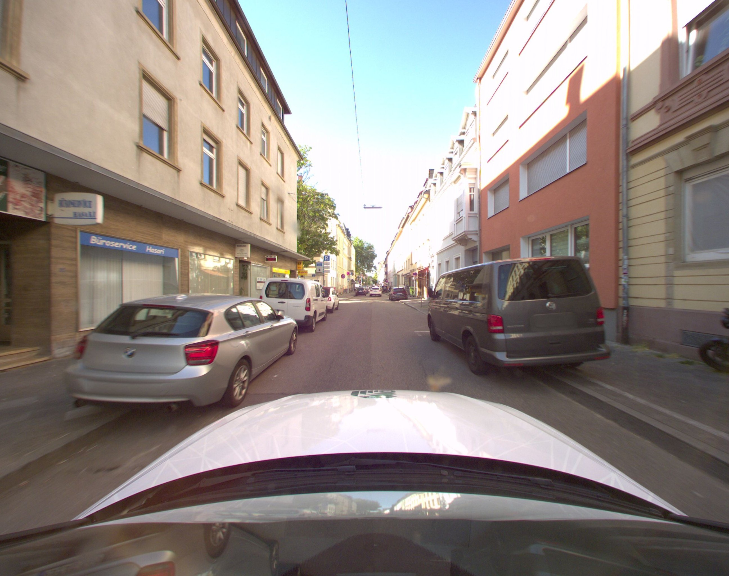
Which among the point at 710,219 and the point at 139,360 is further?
the point at 710,219

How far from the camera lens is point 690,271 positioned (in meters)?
4.95

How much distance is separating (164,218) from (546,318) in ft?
32.3

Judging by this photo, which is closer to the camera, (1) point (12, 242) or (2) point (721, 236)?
(2) point (721, 236)

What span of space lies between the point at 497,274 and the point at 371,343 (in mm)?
4103

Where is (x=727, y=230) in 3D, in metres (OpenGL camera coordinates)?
(6.04, 0.93, -4.61)

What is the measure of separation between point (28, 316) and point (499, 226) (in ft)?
47.2

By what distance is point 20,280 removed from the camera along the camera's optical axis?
5.21 meters

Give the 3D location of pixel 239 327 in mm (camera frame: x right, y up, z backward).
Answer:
(-1838, -576, -3855)

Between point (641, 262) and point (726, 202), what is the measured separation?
1564 millimetres

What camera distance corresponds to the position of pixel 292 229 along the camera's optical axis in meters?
20.9

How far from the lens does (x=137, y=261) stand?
7.68m

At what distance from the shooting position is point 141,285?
7.85 meters

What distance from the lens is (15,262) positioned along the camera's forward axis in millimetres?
5142

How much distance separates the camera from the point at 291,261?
66.9ft

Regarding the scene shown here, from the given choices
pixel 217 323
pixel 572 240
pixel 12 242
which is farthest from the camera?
pixel 572 240

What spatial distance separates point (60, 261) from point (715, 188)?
12118 millimetres

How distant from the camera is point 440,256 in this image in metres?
23.0

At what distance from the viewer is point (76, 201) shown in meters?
5.19

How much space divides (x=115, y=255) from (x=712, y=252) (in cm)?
1277

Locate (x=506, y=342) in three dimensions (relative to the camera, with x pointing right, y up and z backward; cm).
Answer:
(206, -84, -409)

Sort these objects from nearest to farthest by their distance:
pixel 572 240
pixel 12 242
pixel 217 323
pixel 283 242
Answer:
pixel 217 323 < pixel 12 242 < pixel 572 240 < pixel 283 242

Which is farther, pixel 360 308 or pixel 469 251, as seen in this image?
pixel 360 308
